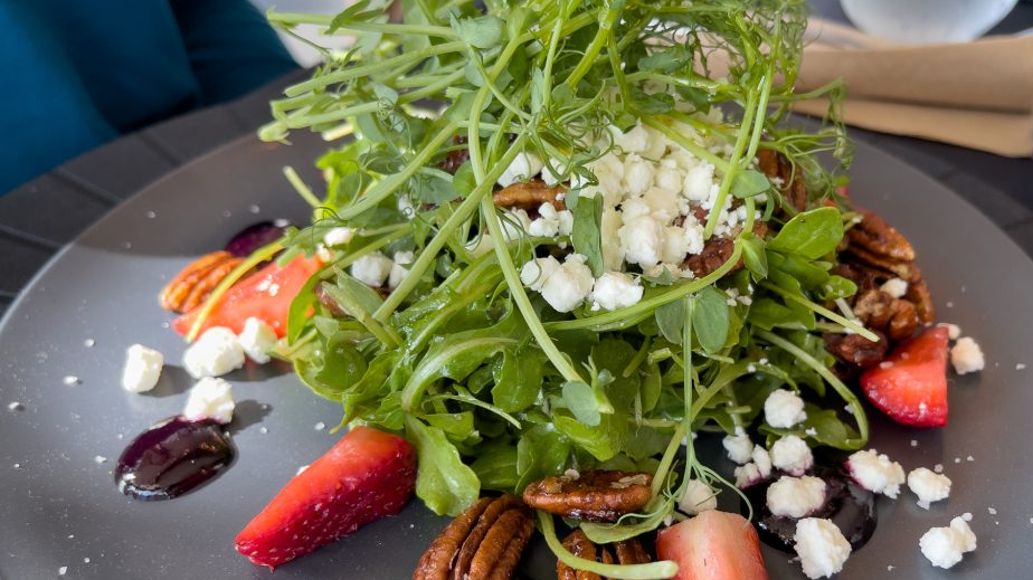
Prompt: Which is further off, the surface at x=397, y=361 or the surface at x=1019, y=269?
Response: surface at x=1019, y=269

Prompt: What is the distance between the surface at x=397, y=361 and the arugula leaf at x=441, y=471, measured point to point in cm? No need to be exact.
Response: 3

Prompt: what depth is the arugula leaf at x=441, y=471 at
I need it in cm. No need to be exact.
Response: 29

